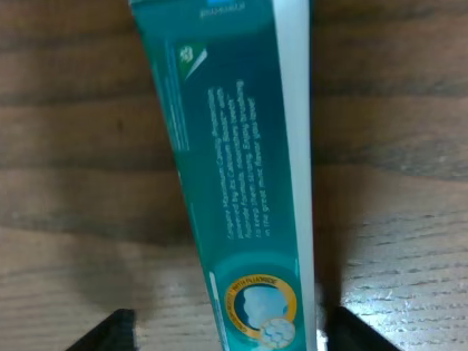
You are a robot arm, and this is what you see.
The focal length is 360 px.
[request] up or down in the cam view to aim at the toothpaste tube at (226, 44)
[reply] Up.
